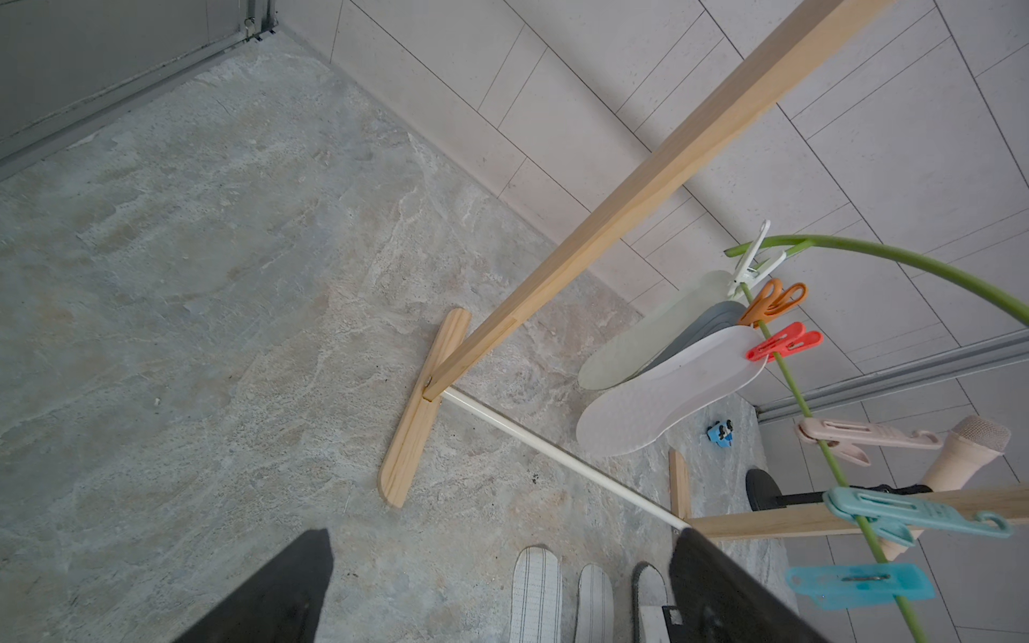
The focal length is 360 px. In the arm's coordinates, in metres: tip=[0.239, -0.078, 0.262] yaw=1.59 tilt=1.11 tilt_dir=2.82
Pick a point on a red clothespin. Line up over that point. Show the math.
Red clothespin: pixel (791, 340)
Where the gripper would land: (313, 558)
Gap right in the picture ~ 0.264 m
Gap up in the picture ~ 0.133 m
Picture right, in the arm's axes = (cos(yaw), sin(yaw)) = (cos(1.59), sin(1.59)) = (-0.019, 1.000)
Picture up, in the arm's axes = (-sin(yaw), cos(yaw)) = (-1.000, -0.019)
Move = gap right * picture right + gap up * picture up = 0.264 * (-0.019, 1.000) + 0.133 * (-1.000, -0.019) = (-0.138, 0.261) m
Target = tip + move = (0.239, -0.078) + (-0.138, 0.261) = (0.101, 0.183) m
Distance to move = sqrt((-0.138)**2 + 0.261**2) = 0.295 m
Lined up before the move (within 0.02 m)? 0.295 >= 0.02, so no
